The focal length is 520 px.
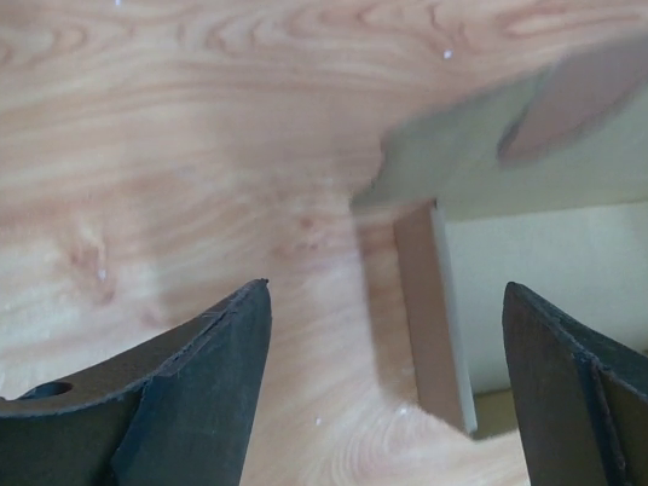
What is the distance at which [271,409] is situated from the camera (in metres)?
0.234

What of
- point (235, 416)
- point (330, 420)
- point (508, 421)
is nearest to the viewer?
point (235, 416)

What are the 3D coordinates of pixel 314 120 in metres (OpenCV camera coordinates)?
(-0.004, -0.059, 0.251)

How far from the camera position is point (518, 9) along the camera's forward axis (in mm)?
281

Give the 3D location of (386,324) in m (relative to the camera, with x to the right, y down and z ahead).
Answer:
(0.030, 0.039, 0.248)

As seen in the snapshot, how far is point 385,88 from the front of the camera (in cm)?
26.0

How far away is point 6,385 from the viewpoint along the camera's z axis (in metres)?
0.217

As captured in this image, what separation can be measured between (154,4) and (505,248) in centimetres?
20.4

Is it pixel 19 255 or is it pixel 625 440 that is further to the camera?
pixel 19 255

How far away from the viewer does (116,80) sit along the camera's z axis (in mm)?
235

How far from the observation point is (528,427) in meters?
0.118

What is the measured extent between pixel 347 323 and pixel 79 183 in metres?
0.129

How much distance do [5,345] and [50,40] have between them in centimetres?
12.5

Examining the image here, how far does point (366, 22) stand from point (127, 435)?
0.239m

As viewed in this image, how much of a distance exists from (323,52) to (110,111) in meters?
0.100

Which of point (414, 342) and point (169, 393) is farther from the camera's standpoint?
point (414, 342)

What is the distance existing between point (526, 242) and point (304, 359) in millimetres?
131

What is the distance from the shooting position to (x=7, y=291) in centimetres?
22.0

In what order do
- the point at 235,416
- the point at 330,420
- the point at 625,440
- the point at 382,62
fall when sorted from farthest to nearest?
1. the point at 382,62
2. the point at 330,420
3. the point at 235,416
4. the point at 625,440

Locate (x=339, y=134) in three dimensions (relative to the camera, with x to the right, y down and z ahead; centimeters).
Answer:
(0.8, -5.2, 25.3)

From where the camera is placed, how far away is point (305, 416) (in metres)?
0.237

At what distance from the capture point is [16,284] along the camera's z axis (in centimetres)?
22.0

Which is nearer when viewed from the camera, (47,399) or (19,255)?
(47,399)
